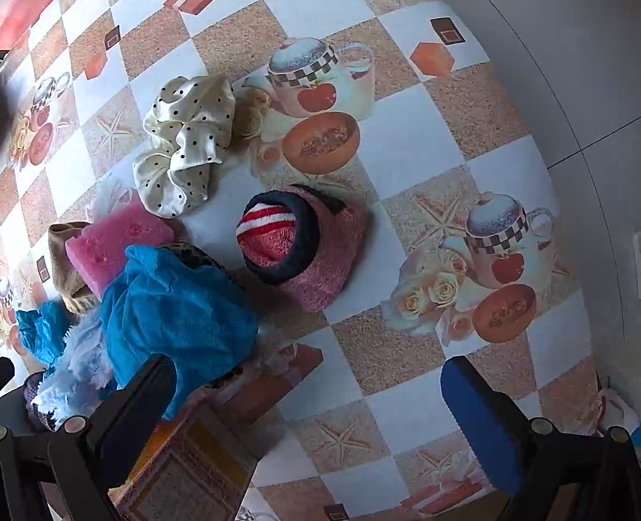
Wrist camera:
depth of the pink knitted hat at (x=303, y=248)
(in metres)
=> 0.17 metres.
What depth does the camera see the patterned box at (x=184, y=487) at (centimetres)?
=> 16 centimetres.
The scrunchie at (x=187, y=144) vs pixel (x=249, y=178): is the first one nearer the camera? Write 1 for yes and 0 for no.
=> 1
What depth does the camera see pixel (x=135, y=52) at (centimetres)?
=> 20 centimetres.
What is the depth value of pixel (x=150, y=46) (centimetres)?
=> 20 centimetres.
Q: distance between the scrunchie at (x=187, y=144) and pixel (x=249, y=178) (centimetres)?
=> 5 centimetres.
